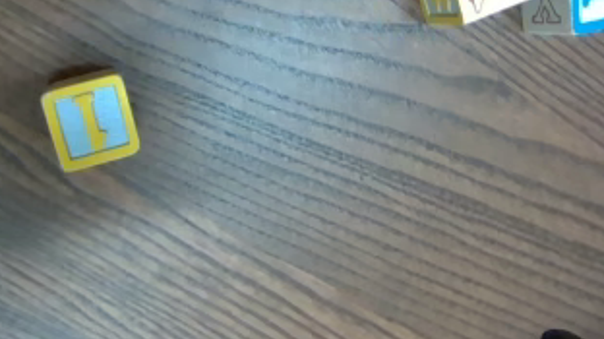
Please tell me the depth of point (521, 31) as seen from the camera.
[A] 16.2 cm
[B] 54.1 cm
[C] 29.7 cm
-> C
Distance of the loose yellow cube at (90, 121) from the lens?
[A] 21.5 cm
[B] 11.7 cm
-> A
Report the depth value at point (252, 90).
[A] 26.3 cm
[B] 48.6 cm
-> A
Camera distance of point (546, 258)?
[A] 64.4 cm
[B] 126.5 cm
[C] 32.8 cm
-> C
